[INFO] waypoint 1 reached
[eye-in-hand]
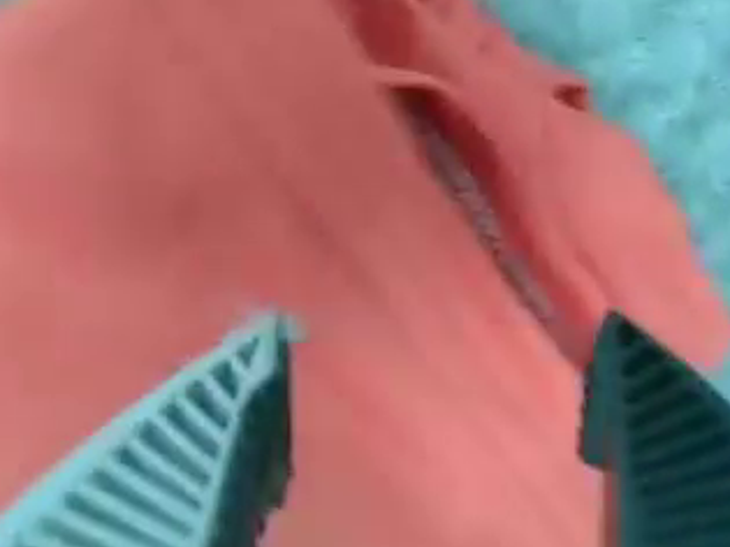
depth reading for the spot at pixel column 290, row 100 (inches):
7.4
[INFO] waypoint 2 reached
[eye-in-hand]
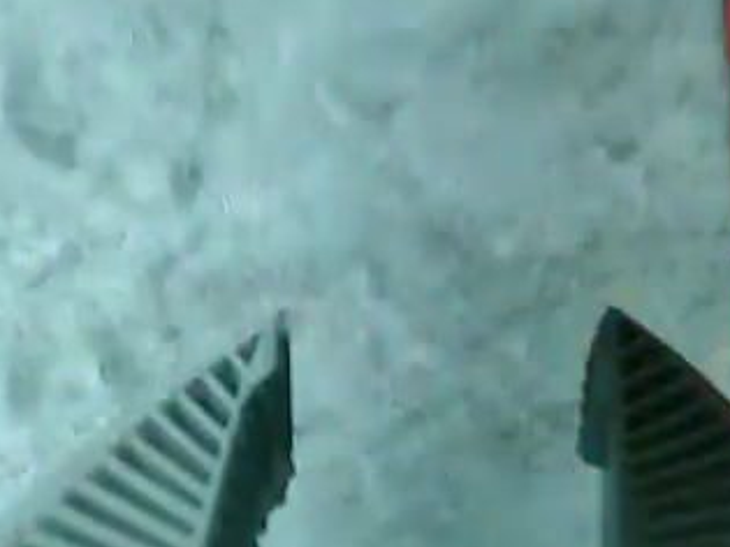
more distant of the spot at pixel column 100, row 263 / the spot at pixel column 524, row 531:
spot at pixel column 524, row 531
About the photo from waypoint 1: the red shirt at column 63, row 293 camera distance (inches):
7.2
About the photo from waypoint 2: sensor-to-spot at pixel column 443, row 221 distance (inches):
8.1
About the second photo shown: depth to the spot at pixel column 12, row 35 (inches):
7.3
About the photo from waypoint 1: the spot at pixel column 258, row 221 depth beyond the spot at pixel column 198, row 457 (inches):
3.5
